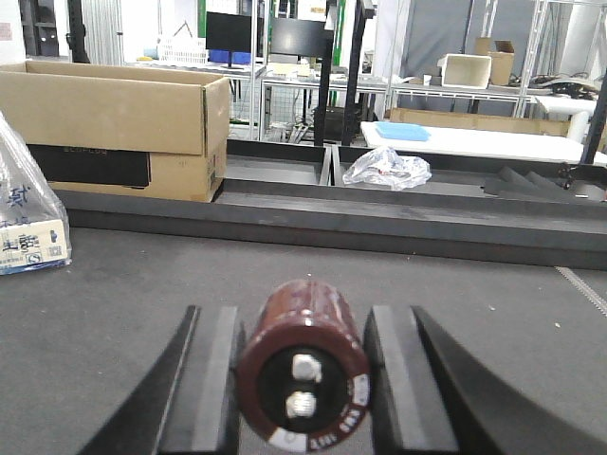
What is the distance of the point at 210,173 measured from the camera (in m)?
0.955

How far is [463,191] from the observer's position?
1.515 meters

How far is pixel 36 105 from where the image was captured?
851mm

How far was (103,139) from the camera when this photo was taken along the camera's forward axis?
0.877m

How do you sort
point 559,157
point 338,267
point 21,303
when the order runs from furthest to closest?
point 559,157, point 338,267, point 21,303

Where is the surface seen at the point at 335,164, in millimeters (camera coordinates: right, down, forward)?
(114, -161, 1585)

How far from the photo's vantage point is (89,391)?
21.03 inches

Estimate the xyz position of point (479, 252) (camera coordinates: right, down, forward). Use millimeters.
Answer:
(340, 78, 900)

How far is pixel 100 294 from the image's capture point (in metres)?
0.714

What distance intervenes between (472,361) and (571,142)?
251.0 cm

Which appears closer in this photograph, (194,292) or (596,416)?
(596,416)

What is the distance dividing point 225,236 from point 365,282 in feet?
0.963

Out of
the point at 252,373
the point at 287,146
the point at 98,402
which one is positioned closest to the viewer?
the point at 252,373

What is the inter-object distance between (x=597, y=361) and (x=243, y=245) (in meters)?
0.593

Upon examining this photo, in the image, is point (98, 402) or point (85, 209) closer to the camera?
point (98, 402)

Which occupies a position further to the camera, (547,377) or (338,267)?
(338,267)

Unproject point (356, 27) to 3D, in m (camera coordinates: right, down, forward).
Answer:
(0.193, -0.655, 1.665)

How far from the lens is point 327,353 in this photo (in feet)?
0.327

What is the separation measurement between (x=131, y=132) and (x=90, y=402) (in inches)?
20.11

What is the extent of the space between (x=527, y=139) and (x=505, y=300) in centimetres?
169.6

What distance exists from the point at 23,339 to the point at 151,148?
405 mm

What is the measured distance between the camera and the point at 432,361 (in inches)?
3.69

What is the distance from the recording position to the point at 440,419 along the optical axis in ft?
0.268
